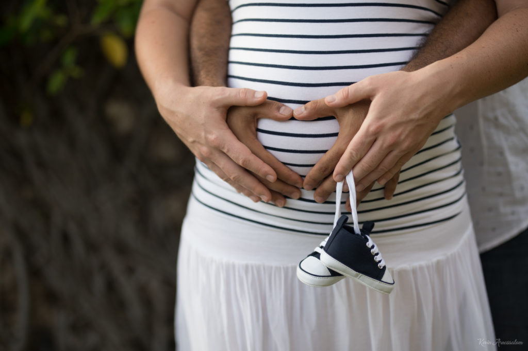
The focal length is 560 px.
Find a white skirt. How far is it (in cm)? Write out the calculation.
Location: (339, 313)
Endpoints: (178, 284), (487, 298)
Apparent span = sqrt((487 - 178)^2 + (298 - 284)^2) = 309 px
Real span ≈ 36.0 cm
Depth = focal length * real span / apparent span = 560 * 36.0 / 309 = 65.2 cm
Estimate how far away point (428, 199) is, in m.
0.63
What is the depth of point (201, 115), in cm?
59.4
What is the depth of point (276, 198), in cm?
61.2
